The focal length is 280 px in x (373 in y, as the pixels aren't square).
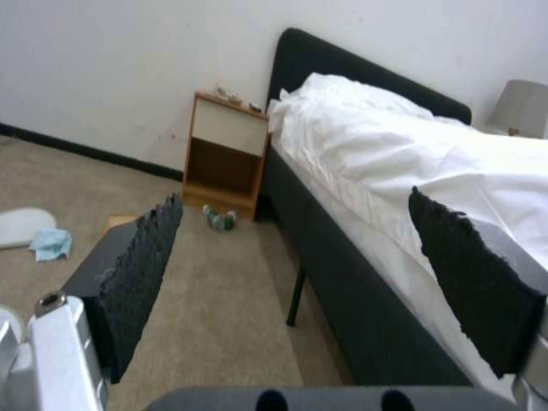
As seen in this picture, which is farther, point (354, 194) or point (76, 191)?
point (76, 191)

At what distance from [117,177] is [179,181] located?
334 millimetres

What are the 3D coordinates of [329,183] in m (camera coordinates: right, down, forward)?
(0.145, -0.042, 0.719)

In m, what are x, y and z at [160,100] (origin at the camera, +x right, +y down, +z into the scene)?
(-0.643, -0.452, 1.593)

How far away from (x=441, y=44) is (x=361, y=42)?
546 millimetres

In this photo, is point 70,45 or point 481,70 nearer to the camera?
point 70,45

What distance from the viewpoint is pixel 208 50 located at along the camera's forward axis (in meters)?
1.582

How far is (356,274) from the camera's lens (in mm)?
597

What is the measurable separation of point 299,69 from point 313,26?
208mm

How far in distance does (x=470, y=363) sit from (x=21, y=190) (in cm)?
146.8

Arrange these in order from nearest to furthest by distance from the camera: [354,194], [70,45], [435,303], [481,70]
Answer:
[435,303]
[354,194]
[70,45]
[481,70]

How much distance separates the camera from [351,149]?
654mm

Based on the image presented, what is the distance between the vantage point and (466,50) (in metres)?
1.804

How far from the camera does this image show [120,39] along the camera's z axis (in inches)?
58.85

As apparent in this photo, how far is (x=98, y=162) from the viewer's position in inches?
60.90

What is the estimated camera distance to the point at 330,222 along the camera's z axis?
725 millimetres

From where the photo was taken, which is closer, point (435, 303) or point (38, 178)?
point (435, 303)

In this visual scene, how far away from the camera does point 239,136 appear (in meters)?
1.415

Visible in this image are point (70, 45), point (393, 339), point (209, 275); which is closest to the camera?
point (393, 339)

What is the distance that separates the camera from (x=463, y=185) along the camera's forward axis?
36.8 cm

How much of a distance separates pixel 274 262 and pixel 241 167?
60.5cm

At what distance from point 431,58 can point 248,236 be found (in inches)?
57.85

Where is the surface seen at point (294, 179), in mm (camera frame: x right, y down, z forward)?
(77, -70, 1014)
